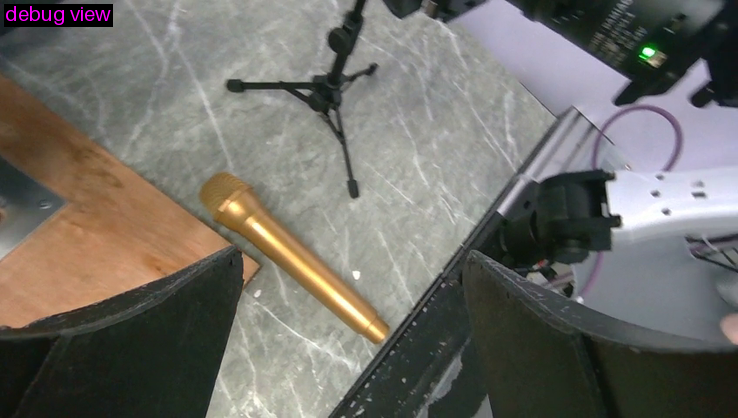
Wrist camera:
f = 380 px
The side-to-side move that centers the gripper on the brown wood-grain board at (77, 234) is 0.257 metres left.
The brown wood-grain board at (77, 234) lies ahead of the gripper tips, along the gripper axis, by 0.112 metres.
